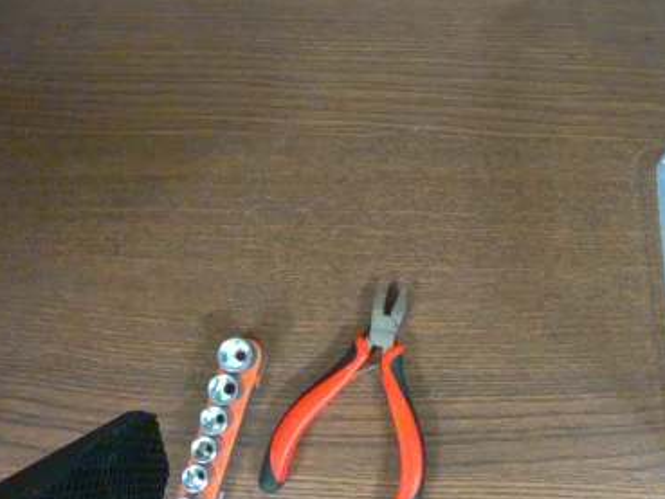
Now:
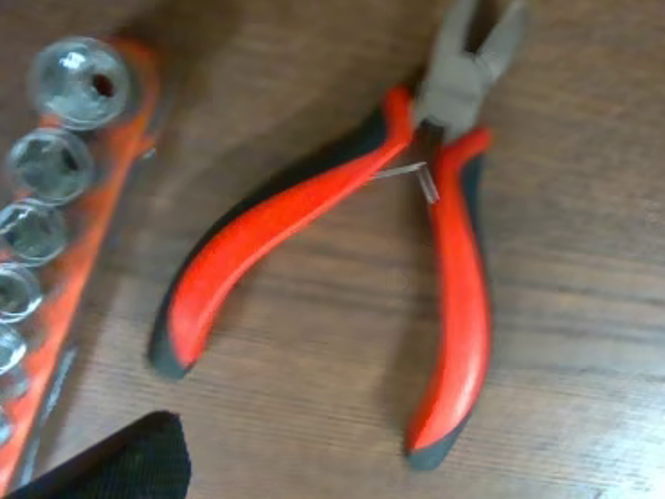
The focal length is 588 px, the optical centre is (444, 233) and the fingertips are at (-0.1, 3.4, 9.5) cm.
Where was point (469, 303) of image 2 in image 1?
[409, 431]
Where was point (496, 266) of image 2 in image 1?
[422, 410]
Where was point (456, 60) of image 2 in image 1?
[382, 317]
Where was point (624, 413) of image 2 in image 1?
[512, 485]
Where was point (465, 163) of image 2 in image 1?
[392, 360]
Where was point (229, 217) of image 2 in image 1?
[291, 407]
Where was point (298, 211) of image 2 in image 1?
[322, 395]
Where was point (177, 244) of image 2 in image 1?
[270, 425]
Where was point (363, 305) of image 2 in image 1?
[362, 443]
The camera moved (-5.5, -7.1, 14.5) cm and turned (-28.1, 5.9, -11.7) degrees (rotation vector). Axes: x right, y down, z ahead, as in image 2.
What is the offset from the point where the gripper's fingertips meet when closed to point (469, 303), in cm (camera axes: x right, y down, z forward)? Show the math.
Match in image 1: (409, 431)
Lens distortion: small
Without the rotation = (409, 431) rotated by (28.1, -5.9, 11.7) degrees = (340, 120)
Shift in y = 120 - 303 = -183 px
Pixels from centre = 120 - 233 = -113 px
Depth = (focal length * move down - pixels from centre * move ahead) / shift = (588 * (-7.1) - (-113) * 14.5) / (-183) = (-4174.8 - (-1638.5)) / (-183) = -2536.3 / (-183) = 13.9 cm
Right of the camera = (x - centre x) * depth / focal length = (469 - 444) * 13.9 / 588 = 0.6 cm
Down from the camera = (y - centre y) * depth / focal length = (303 - 233) * 13.9 / 588 = 1.7 cm
From the fingertips = (right, down, depth) - fingertips = (0.6, 1.7, 13.9) - (-0.1, 3.4, 9.5) = (0.7, -1.7, 4.4) cm
Between the fingers? no
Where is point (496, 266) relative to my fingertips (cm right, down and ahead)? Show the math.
Match in image 1: (422, 410)
Lens distortion: small
Without the rotation = (422, 410) rotated by (28.1, -5.9, 11.7) degrees = (356, 103)
Shift in y = 103 - 266 = -163 px
Pixels from centre = 103 - 233 = -130 px
Depth = (focal length * move down - pixels from centre * move ahead) / shift = (588 * (-7.1) - (-130) * 14.5) / (-163) = (-4174.8 - (-1885)) / (-163) = -2289.8 / (-163) = 14.0 cm
Right of the camera = (x - centre x) * depth / focal length = (496 - 444) * 14.0 / 588 = 1.2 cm
Down from the camera = (y - centre y) * depth / focal length = (266 - 233) * 14.0 / 588 = 0.8 cm
From the fingertips = (right, down, depth) - fingertips = (1.2, 0.8, 14.0) - (-0.1, 3.4, 9.5) = (1.3, -2.6, 4.5) cm
Between the fingers? no
